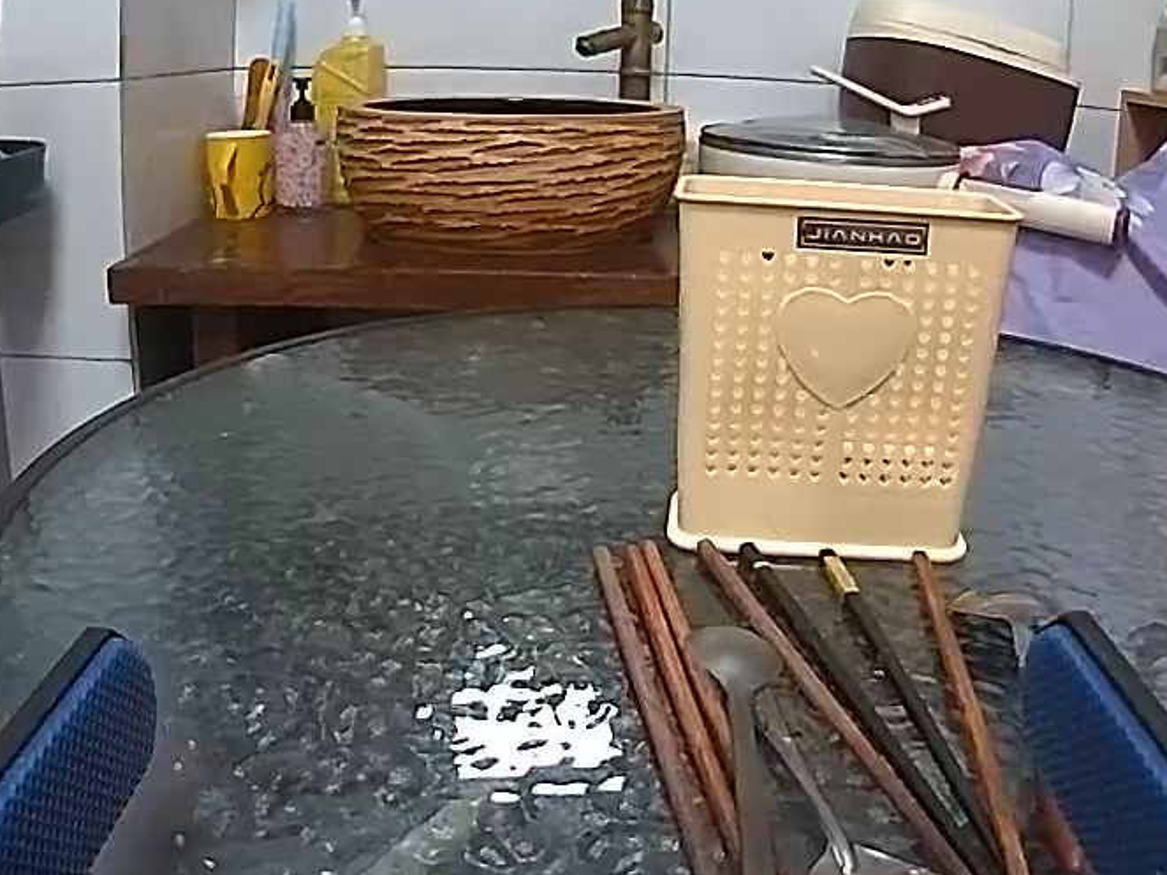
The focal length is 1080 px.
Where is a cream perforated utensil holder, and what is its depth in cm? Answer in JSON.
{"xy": [842, 314], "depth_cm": 42.8}
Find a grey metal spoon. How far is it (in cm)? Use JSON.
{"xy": [726, 655], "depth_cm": 36.7}
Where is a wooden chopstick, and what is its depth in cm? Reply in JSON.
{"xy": [930, 592], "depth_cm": 41.6}
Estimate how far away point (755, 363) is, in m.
0.44
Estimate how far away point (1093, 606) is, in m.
0.41
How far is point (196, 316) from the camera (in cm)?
103.9
